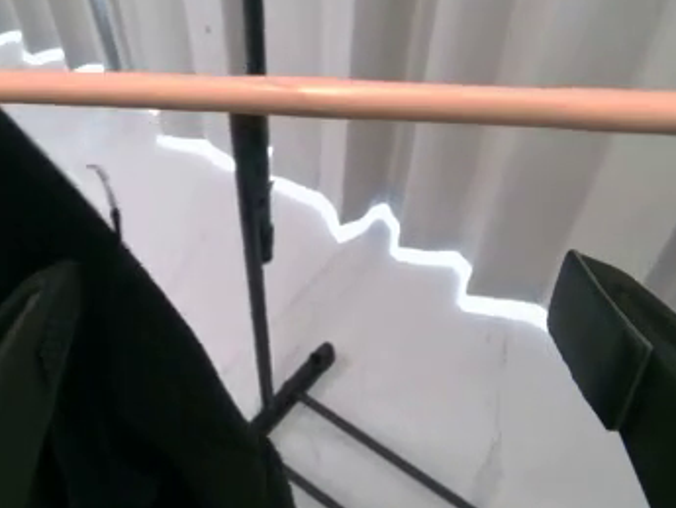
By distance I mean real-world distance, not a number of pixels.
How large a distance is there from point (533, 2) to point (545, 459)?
777mm

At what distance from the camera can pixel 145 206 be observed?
1.552 m

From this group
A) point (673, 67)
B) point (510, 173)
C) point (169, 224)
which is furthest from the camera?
point (169, 224)

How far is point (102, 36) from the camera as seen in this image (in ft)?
5.098

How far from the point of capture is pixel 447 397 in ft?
4.137

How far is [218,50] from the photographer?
134.0 cm

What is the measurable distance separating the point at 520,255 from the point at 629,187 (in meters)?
0.254

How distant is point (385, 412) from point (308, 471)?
7.52 inches

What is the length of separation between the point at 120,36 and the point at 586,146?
106.7 centimetres

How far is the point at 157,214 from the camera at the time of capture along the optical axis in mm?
1535

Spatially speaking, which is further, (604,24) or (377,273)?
(377,273)

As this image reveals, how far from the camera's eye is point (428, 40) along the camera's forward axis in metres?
1.104

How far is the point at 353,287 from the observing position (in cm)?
139.8

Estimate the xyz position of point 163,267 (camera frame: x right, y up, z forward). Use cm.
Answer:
(-40.3, -3.1, 143.5)

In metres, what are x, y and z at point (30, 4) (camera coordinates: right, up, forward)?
(-0.857, 0.696, 1.717)

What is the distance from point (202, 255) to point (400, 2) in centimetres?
69.7

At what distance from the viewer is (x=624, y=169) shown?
0.998m

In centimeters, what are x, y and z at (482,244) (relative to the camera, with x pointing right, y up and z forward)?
(28.0, 1.8, 128.2)

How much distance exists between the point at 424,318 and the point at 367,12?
0.622 meters

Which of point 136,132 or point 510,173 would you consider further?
point 136,132

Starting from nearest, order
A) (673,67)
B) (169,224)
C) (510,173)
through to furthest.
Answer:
1. (673,67)
2. (510,173)
3. (169,224)

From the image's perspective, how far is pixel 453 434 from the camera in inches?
47.72

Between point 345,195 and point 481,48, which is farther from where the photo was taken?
point 345,195
